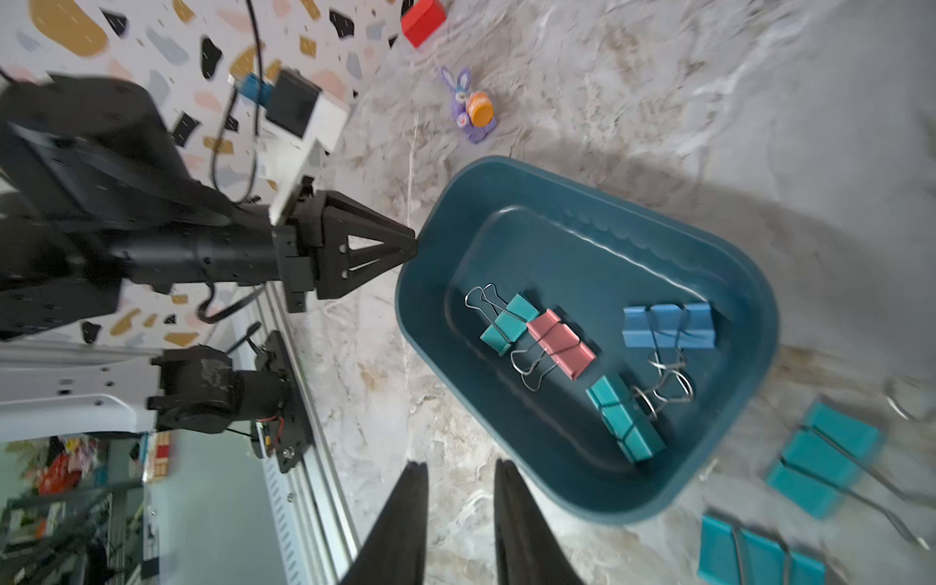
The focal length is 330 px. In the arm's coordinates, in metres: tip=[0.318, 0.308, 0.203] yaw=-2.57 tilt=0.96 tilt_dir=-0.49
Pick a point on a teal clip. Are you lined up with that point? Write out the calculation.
Teal clip: pixel (635, 433)
Spot straight below the gripper: (607, 439)
Offset right in the picture ~ 0.022 m
Offset up in the picture ~ 0.005 m
Picture right, in the arm's axes = (cos(yaw), sin(yaw)) = (cos(-2.57), sin(-2.57)) = (-0.841, -0.541)
Picture up, in the arm's axes = (-sin(yaw), cos(yaw)) = (0.541, -0.841)
Move = offset right * picture right + offset up * picture up = 0.022 * (-0.841, -0.541) + 0.005 * (0.541, -0.841) = (-0.016, -0.016) m
New position = tip + move = (0.318, 0.308) + (-0.016, -0.016) = (0.302, 0.292) m
Length of the move = sqrt((-0.016)**2 + (-0.016)**2) = 0.023 m
Lined up (within 0.02 m)? 0.023 >= 0.02, so no
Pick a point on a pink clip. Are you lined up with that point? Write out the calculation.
Pink clip: pixel (551, 332)
Spot straight below the gripper: (607, 439)
Offset right in the picture ~ -0.029 m
Offset up in the picture ~ 0.073 m
Picture right, in the arm's axes = (cos(yaw), sin(yaw)) = (cos(-2.57), sin(-2.57)) = (-0.841, -0.541)
Picture up, in the arm's axes = (-sin(yaw), cos(yaw)) = (0.541, -0.841)
Move = offset right * picture right + offset up * picture up = -0.029 * (-0.841, -0.541) + 0.073 * (0.541, -0.841) = (0.064, -0.046) m
New position = tip + move = (0.318, 0.308) + (0.064, -0.046) = (0.382, 0.262) m
Length of the move = sqrt(0.064**2 + (-0.046)**2) = 0.079 m
Lined up (within 0.02 m)? 0.079 >= 0.02, so no
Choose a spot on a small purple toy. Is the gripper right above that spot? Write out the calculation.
Small purple toy: pixel (473, 106)
Spot straight below the gripper: (607, 439)
Offset right in the picture ~ -0.079 m
Offset up in the picture ~ 0.291 m
Picture right, in the arm's axes = (cos(yaw), sin(yaw)) = (cos(-2.57), sin(-2.57)) = (-0.841, -0.541)
Picture up, in the arm's axes = (-sin(yaw), cos(yaw)) = (0.541, -0.841)
Move = offset right * picture right + offset up * picture up = -0.079 * (-0.841, -0.541) + 0.291 * (0.541, -0.841) = (0.224, -0.202) m
New position = tip + move = (0.318, 0.308) + (0.224, -0.202) = (0.542, 0.106) m
Length of the move = sqrt(0.224**2 + (-0.202)**2) = 0.302 m
Lined up (within 0.02 m)? 0.302 >= 0.02, so no
